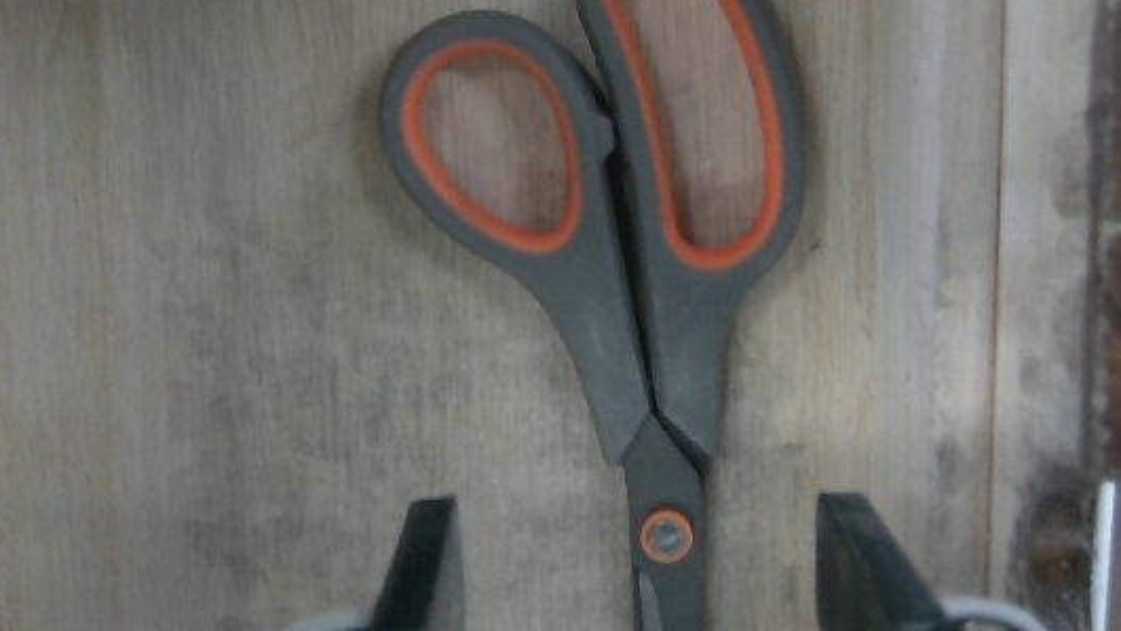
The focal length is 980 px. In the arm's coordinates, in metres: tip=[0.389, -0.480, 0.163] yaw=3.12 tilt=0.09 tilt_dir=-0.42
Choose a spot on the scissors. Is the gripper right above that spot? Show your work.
Scissors: at (640, 302)
Where the gripper would land: (639, 478)
Offset right in the image ≈ 0.001 m
Offset up in the image ≈ 0.035 m
Image right, in the arm's axes = (cos(yaw), sin(yaw)) = (cos(3.12), sin(3.12)) = (-1.000, 0.022)
Image up, in the arm's axes = (-sin(yaw), cos(yaw)) = (-0.022, -1.000)
Move = offset right * image right + offset up * image up = 0.001 * (-1.000, 0.022) + 0.035 * (-0.022, -1.000) = (-0.002, -0.035) m
New position = tip + move = (0.389, -0.480) + (-0.002, -0.035) = (0.387, -0.515) m
Distance to move = sqrt((-0.002)^2 + (-0.035)^2) = 0.035 m
Lined up (within 0.02 m)? 0.035 >= 0.02, so no
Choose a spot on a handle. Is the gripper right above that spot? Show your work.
Handle: at (693, 285)
Where the gripper would land: (639, 478)
Offset right in the image ≈ 0.011 m
Offset up in the image ≈ 0.038 m
Image right, in the arm's axes = (cos(yaw), sin(yaw)) = (cos(3.12), sin(3.12)) = (-1.000, 0.022)
Image up, in the arm's axes = (-sin(yaw), cos(yaw)) = (-0.022, -1.000)
Move = offset right * image right + offset up * image up = 0.011 * (-1.000, 0.022) + 0.038 * (-0.022, -1.000) = (-0.012, -0.038) m
New position = tip + move = (0.389, -0.480) + (-0.012, -0.038) = (0.377, -0.518) m
Distance to move = sqrt((-0.012)^2 + (-0.038)^2) = 0.040 m
Lined up (within 0.02 m)? 0.040 >= 0.02, so no
